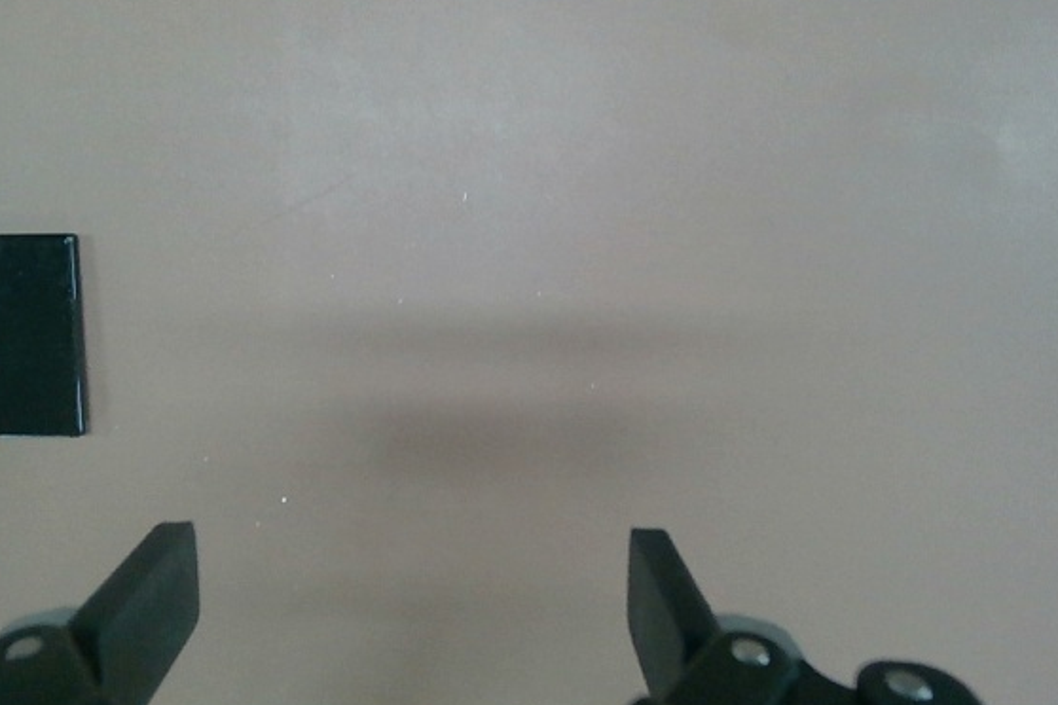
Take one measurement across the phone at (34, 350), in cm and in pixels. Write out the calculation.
Real size ≈ 15.5 cm
Edges: (28, 235), (39, 434)
Size in the image = √((39 − 28)² + (434 − 235)²) = 199 px
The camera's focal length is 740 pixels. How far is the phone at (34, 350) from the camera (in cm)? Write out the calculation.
Depth = focal length × real size / size in the image = 740 × 15.5 / 199 = 57.6 cm
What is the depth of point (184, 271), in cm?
56.1
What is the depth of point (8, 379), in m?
0.564
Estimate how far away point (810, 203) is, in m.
0.561
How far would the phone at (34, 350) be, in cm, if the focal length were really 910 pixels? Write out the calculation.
Depth = focal length × real size / size in the image = 910 × 15.5 / 199 = 70.9 cm
